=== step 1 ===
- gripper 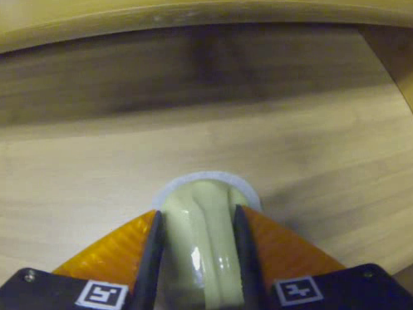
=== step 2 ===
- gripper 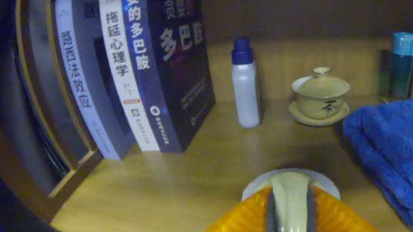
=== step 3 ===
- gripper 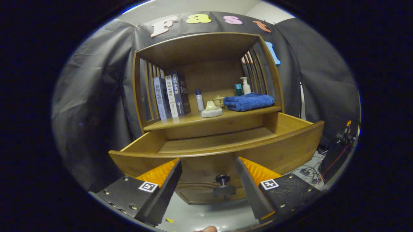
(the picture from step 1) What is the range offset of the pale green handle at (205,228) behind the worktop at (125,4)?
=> 3.6 centimetres behind.
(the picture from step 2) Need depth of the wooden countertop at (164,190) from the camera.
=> Around 25.8 centimetres.
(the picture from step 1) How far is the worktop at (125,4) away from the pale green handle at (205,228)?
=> That's roughly 13.3 centimetres.
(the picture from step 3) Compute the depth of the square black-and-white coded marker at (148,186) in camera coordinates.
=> I'd say 6.1 centimetres.
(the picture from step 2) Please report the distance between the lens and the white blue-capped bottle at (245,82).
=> 30.2 centimetres from the camera.
